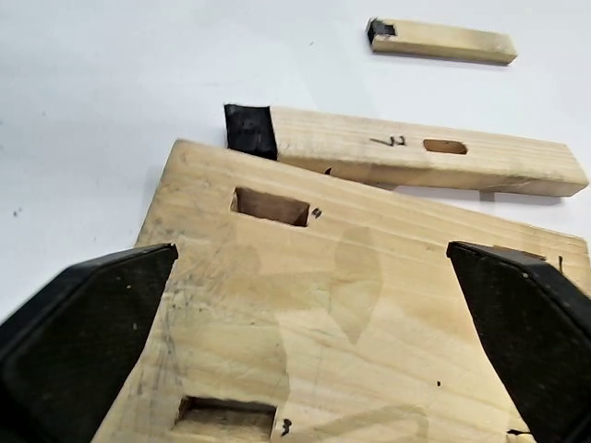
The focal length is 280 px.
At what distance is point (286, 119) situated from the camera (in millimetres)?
156

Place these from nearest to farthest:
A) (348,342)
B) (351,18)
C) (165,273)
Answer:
(165,273) < (348,342) < (351,18)

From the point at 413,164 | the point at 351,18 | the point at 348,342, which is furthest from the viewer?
the point at 351,18

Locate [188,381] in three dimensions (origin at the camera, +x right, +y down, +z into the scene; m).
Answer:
(-0.044, 0.055, 0.106)

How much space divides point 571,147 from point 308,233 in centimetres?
25.0

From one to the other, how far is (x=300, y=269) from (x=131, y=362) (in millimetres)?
71

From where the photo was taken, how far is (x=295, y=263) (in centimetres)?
12.8

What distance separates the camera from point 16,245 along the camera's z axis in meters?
0.131

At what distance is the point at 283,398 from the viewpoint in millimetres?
109

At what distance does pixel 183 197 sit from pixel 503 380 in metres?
0.134

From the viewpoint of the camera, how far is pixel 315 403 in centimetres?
11.1

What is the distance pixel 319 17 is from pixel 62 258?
0.771 ft

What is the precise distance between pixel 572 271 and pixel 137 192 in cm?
24.4

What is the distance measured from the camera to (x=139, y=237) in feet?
0.401

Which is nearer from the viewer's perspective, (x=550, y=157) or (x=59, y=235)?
(x=59, y=235)

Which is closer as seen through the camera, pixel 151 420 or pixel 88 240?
pixel 151 420

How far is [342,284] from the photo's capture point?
128 mm

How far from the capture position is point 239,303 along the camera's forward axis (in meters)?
0.118

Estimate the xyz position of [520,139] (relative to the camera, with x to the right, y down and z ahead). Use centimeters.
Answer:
(14.5, -6.5, 18.9)

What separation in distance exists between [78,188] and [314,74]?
162 mm

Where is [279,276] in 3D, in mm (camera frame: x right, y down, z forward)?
(-11, 18, 124)

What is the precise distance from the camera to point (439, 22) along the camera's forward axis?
246 mm

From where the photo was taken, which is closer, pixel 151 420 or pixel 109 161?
pixel 151 420
